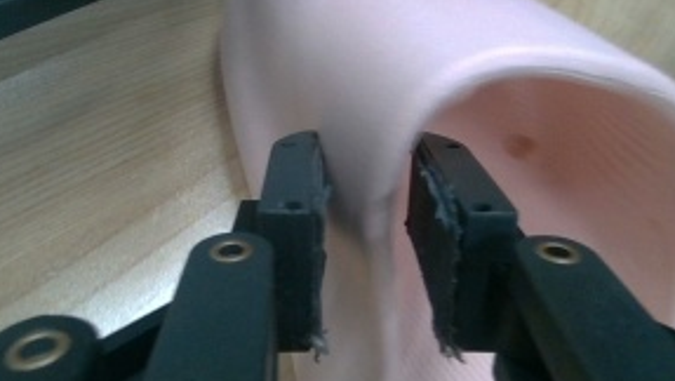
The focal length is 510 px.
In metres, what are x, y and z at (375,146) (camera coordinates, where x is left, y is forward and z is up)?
(-0.007, 0.094, 0.008)

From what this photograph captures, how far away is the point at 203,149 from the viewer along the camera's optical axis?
0.15m

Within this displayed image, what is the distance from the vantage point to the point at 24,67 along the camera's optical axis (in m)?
0.15

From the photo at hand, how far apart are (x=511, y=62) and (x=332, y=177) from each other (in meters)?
0.04

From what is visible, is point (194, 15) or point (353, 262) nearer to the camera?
point (353, 262)

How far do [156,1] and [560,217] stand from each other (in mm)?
154

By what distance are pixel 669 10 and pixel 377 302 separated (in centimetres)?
27.3

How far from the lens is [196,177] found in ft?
0.48

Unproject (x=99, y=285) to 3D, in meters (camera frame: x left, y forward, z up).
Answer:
(0.059, 0.125, -0.024)

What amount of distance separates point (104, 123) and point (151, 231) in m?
0.04

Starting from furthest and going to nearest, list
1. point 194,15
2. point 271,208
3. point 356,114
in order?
1. point 194,15
2. point 356,114
3. point 271,208

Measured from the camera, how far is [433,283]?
0.298 ft

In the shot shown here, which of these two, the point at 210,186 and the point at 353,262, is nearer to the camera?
the point at 353,262

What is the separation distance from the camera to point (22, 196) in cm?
13.2

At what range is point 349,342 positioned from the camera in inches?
3.86

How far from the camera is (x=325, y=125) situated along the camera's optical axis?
0.11 metres

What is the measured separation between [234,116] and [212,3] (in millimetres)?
56

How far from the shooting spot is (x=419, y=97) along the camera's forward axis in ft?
0.30

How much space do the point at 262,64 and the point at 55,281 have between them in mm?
78

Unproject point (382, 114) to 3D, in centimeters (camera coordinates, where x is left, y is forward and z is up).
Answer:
(-0.8, 9.5, 1.4)

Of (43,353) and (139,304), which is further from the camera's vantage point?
(139,304)

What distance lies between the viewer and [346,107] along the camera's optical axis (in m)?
0.10

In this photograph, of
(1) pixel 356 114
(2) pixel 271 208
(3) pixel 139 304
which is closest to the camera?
(2) pixel 271 208
